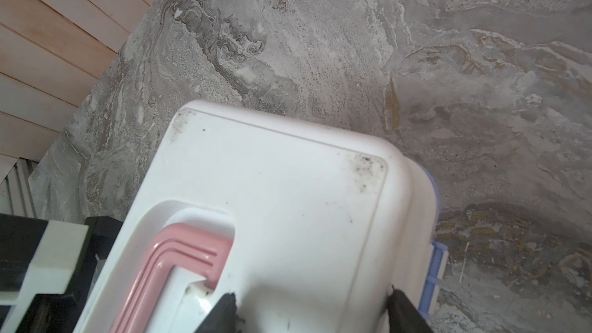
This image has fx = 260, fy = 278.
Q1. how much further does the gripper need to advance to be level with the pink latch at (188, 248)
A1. 2.6 cm

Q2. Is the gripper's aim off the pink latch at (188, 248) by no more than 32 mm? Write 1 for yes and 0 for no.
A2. 0

